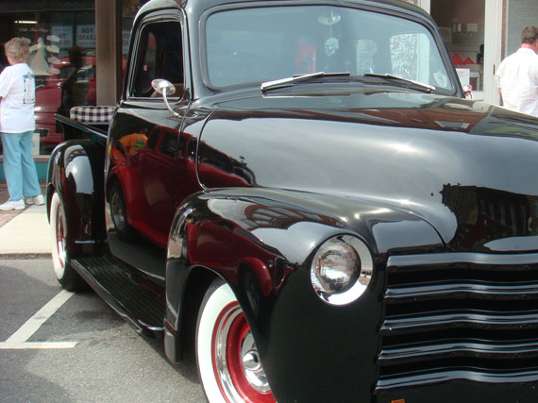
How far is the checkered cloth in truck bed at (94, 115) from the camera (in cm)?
602.0
